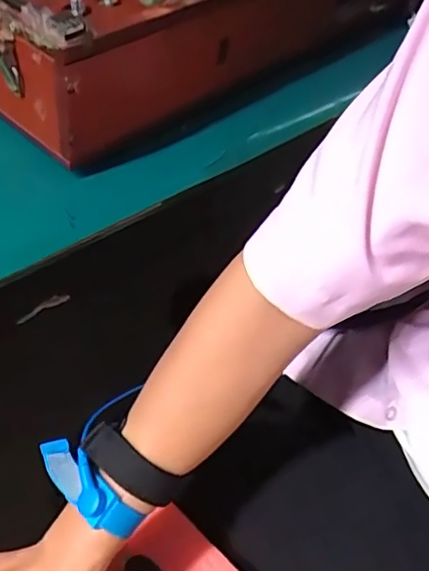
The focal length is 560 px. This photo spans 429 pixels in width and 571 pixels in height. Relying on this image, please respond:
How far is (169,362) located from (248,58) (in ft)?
0.707

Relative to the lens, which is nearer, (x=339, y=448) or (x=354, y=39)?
(x=339, y=448)

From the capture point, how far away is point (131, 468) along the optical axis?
32.3 cm

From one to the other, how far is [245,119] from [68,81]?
0.501 ft

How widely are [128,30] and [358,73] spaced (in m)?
0.248

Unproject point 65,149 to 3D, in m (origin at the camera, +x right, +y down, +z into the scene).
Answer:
(-0.082, -0.074, 0.307)

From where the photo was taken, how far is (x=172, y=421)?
323 mm

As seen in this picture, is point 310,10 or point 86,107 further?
point 310,10

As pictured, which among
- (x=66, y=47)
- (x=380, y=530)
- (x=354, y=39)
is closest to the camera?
(x=66, y=47)

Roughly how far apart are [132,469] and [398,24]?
0.437 meters

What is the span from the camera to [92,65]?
28.6 cm

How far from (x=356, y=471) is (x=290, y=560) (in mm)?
82

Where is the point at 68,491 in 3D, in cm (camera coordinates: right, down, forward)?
(-9.1, 12.8, 33.5)

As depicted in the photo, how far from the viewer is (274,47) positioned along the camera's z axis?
1.356 feet

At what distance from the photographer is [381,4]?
514 millimetres

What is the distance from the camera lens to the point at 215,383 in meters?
0.322

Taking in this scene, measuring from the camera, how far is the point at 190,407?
323 millimetres

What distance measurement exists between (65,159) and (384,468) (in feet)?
1.001

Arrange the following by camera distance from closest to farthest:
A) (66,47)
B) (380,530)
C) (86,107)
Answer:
(66,47)
(86,107)
(380,530)

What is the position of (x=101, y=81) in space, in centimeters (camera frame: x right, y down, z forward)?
(-6.1, -10.8, 30.0)

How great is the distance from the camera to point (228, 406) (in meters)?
0.327

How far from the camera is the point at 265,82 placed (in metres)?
0.418

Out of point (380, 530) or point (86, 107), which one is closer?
point (86, 107)
